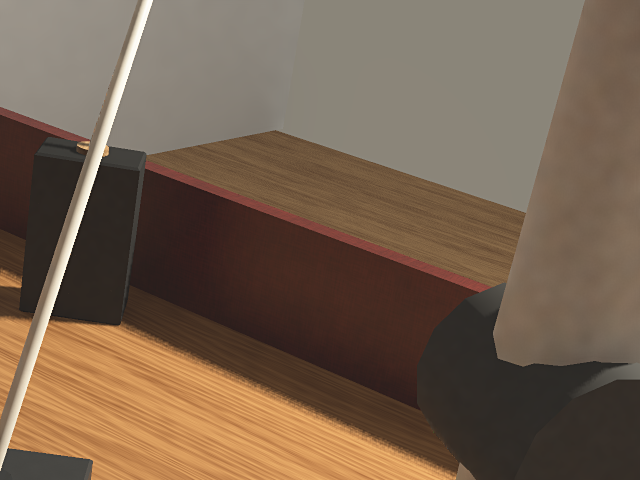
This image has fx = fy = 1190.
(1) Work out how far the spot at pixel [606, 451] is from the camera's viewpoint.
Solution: 54.0 cm
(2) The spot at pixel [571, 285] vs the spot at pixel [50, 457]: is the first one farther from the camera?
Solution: No
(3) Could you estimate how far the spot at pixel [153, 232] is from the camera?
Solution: 106.2 cm
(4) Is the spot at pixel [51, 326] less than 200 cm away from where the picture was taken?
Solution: Yes
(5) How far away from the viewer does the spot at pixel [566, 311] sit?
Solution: 53.9 cm
